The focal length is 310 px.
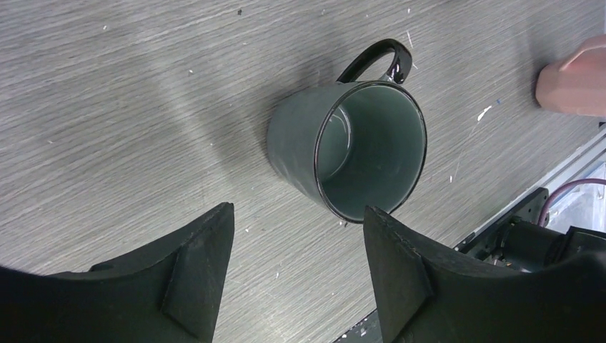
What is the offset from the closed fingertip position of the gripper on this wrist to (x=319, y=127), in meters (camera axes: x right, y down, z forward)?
(0.011, -0.044, 0.023)

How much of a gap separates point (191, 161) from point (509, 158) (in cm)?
40.7

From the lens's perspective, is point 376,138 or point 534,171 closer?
point 376,138

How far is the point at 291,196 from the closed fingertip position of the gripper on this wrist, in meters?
0.122

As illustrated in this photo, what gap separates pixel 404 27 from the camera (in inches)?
11.34

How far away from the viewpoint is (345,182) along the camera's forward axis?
0.263 meters

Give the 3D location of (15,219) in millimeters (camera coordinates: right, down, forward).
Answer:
(-175, 28, 185)

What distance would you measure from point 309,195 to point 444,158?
22.5cm

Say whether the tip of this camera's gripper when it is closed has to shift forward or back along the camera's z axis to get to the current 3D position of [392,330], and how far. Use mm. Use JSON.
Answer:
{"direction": "back", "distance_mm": 47}

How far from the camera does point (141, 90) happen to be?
0.201m

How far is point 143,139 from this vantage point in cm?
20.8

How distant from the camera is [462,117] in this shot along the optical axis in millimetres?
354

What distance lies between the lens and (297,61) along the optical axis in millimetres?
247

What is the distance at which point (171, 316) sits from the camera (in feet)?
0.258

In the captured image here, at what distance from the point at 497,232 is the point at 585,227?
30.6 centimetres

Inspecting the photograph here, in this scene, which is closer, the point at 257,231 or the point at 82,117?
the point at 82,117

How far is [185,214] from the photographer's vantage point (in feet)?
0.761

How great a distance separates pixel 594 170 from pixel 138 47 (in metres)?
0.713

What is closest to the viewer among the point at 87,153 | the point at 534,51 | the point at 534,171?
the point at 87,153

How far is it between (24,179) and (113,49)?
0.311ft

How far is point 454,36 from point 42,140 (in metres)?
0.364

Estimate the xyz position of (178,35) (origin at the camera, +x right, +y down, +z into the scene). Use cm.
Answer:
(-8.3, -9.2, 20.4)

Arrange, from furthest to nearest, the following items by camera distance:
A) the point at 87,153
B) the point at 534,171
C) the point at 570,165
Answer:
the point at 570,165
the point at 534,171
the point at 87,153

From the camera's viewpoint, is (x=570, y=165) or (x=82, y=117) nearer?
(x=82, y=117)

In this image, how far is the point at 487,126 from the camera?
37.7 centimetres

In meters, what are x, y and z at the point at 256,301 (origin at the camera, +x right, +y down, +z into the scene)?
(-0.042, 0.115, 0.278)

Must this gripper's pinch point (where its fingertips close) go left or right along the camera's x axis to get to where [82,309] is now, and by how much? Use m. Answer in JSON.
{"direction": "left", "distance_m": 0.034}
